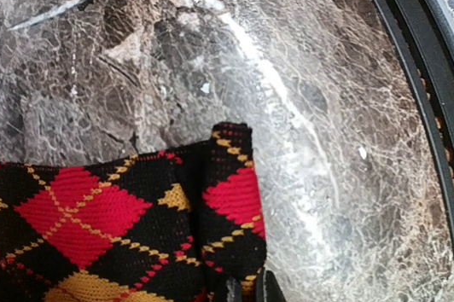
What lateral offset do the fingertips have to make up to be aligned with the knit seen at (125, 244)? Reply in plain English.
The lateral shift required before the jaws line up with the knit seen at (125, 244) is 40mm left.

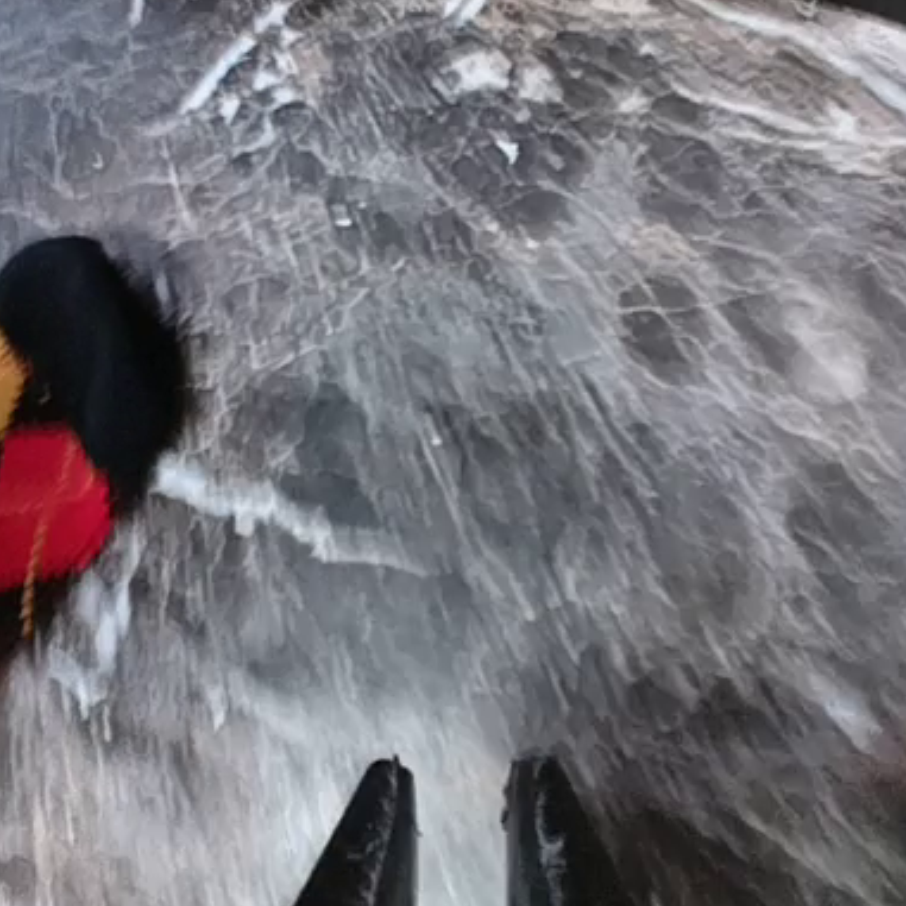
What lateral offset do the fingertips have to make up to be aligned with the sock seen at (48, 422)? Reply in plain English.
The lateral shift required before the jaws line up with the sock seen at (48, 422) is 89mm left.

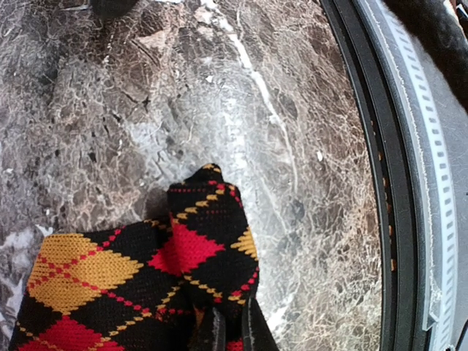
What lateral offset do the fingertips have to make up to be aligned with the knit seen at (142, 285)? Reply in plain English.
The lateral shift required before the jaws line up with the knit seen at (142, 285) is 35mm left.

